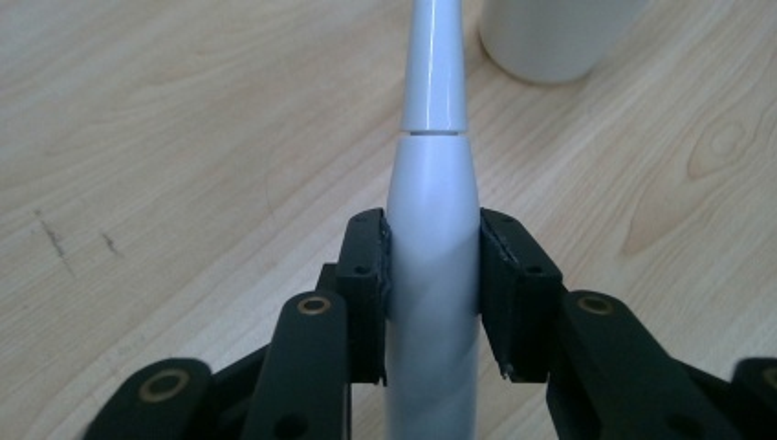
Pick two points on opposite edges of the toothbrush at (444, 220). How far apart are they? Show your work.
Actual size: about 2.2 cm
Edges: (389, 220), (479, 220)
Apparent size = 479 - 389 = 90 px
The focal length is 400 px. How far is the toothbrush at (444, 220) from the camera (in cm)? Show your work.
Depth = focal length * actual size / apparent size = 400 * 2.2 / 90 = 9.8 cm
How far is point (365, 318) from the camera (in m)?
0.077
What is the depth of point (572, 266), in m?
0.189
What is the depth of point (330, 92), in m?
0.215
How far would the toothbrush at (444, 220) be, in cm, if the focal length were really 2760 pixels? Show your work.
Depth = focal length * actual size / apparent size = 2760 * 2.2 / 90 = 67.5 cm
